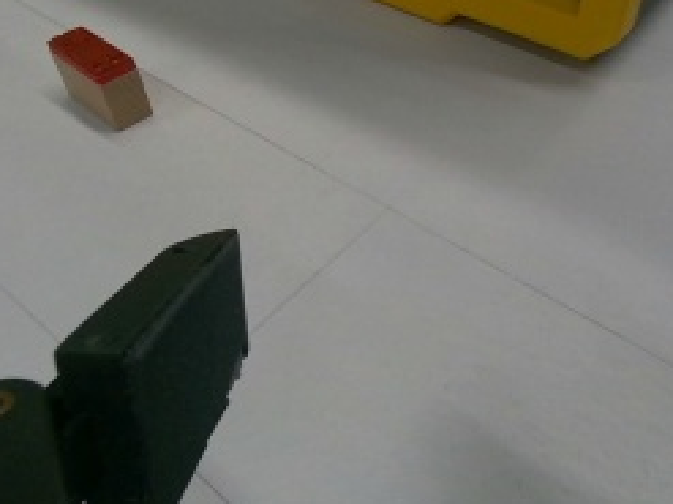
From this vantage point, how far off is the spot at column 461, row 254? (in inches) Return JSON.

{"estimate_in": 7.0}

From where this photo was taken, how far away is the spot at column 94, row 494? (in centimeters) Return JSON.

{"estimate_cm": 7.2}

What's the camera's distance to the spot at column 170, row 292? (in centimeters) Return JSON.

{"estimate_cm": 8.0}

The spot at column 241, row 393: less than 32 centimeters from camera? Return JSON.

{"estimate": true}

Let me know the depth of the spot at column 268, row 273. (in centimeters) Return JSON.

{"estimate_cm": 17.9}

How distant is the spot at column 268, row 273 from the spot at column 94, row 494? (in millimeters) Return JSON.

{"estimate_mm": 110}

